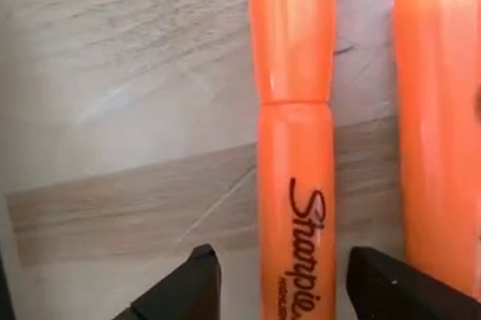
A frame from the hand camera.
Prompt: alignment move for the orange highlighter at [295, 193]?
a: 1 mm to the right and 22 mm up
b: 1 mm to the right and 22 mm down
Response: a

